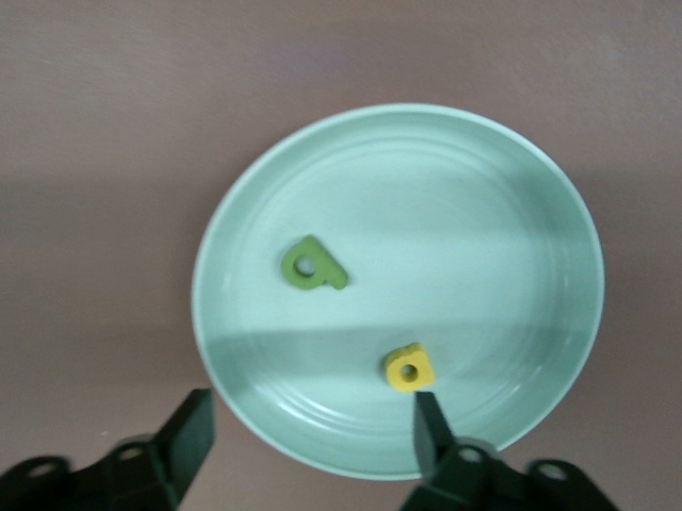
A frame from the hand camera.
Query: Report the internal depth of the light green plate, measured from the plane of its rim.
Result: 22 millimetres.
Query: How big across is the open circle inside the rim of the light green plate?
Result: 189 millimetres.
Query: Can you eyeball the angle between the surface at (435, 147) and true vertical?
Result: 59°.
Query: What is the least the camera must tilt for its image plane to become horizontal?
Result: 17°.
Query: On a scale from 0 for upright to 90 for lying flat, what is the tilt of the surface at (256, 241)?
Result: 70°.
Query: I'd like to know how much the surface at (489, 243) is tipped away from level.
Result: 3°.
